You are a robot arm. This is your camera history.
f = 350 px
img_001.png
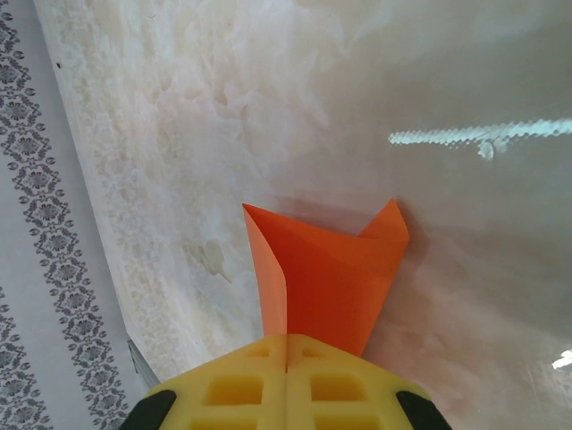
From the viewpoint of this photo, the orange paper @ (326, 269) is 4.3 inches away.
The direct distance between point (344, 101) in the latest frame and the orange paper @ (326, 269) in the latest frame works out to 2.2 inches.
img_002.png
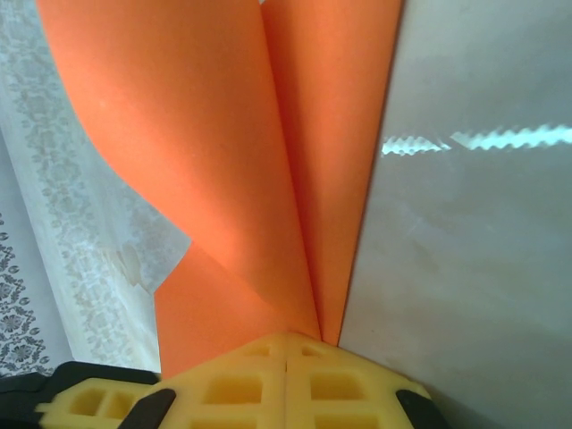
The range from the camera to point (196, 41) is 2.5 inches.
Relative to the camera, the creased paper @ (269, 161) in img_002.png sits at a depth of 2.8 inches.
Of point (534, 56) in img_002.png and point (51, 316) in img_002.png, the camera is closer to point (534, 56) in img_002.png.
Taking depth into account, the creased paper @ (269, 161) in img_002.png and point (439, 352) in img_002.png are 1.9 inches apart.
